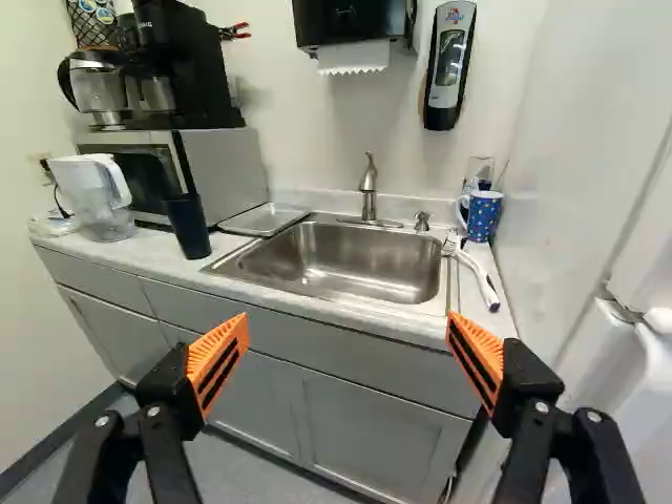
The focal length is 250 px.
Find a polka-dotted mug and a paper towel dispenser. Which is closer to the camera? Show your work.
Polka-dotted mug: pixel (484, 204), depth ≈ 69.6 cm
Paper towel dispenser: pixel (322, 21), depth ≈ 60.3 cm
Comparison: 60.3 < 69.6
Closer: paper towel dispenser
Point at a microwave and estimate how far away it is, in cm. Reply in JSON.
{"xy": [215, 165], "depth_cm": 80.5}
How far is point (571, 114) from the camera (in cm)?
35.8
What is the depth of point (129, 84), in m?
0.74
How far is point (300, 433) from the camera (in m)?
0.76
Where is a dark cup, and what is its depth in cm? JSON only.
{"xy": [183, 209], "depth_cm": 60.7}
